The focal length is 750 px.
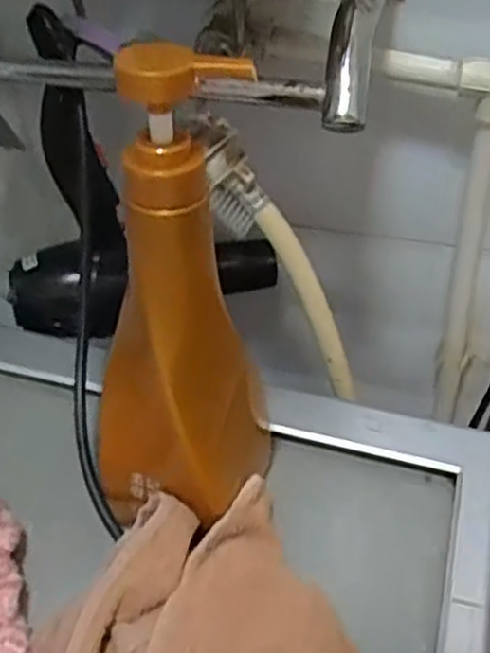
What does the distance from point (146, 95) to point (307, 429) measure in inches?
11.13

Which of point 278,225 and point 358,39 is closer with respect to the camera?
point 358,39

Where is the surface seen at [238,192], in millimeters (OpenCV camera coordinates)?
(-4, -92, 515)

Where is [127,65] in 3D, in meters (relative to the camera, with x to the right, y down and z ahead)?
(-0.045, -0.101, 0.290)

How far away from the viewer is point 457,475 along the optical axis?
485 mm

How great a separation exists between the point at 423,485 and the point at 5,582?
25.9 centimetres

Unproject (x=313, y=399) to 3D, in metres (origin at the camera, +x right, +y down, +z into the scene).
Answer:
(0.049, 0.051, 0.529)

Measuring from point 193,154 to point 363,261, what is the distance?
434 mm

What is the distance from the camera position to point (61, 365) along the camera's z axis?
566mm

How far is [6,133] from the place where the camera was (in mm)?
628

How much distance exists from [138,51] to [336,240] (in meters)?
0.439

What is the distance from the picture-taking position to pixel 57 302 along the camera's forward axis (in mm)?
656

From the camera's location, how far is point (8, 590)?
42.2cm

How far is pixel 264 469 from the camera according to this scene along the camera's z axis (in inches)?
19.69

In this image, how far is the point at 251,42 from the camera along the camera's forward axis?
0.552 metres

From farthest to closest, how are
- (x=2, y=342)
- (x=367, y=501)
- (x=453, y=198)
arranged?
1. (x=453, y=198)
2. (x=2, y=342)
3. (x=367, y=501)

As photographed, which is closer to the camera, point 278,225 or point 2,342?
point 278,225

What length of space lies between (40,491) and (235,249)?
0.284 metres

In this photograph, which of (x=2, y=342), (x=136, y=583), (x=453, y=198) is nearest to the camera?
(x=136, y=583)

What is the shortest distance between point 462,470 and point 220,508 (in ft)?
0.550

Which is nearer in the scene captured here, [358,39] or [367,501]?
[358,39]

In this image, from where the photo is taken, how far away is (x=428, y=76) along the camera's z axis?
0.534m

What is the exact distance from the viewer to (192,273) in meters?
0.366
